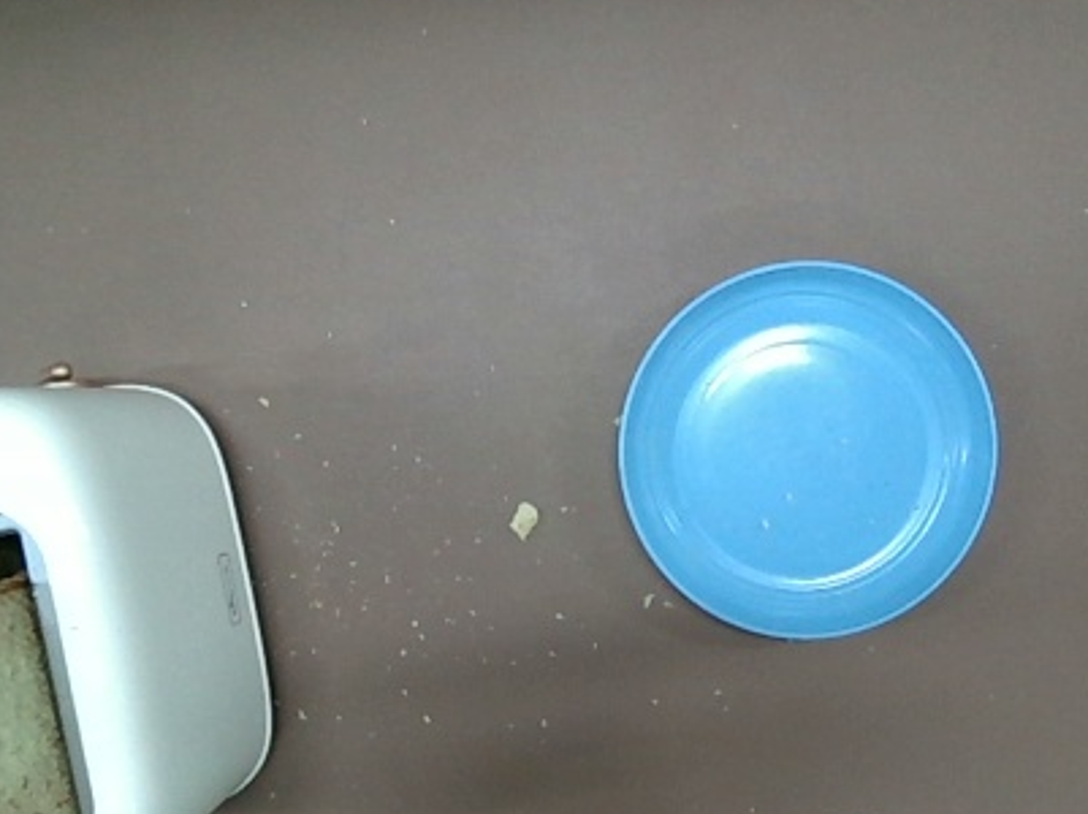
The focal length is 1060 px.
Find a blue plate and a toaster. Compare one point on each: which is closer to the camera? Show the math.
Blue plate: pixel (807, 449), depth: about 56.8 cm
Toaster: pixel (82, 489), depth: about 43.2 cm
Compare the depths: 43.2 < 56.8
Closer to the camera: toaster
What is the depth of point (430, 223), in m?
0.58
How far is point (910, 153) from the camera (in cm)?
57.1
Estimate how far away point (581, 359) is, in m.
0.58
